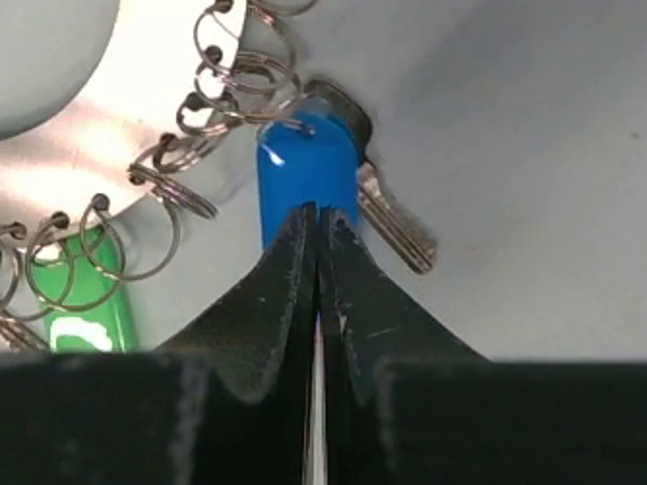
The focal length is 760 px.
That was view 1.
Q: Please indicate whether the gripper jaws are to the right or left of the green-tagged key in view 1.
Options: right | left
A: right
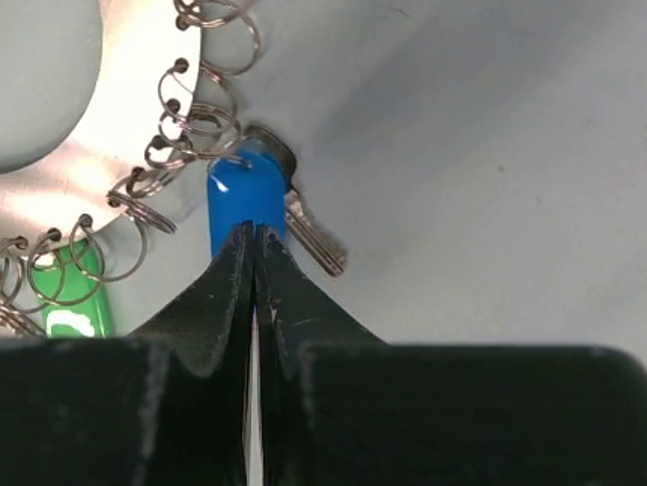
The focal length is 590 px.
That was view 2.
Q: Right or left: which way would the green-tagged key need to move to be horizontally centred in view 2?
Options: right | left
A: right
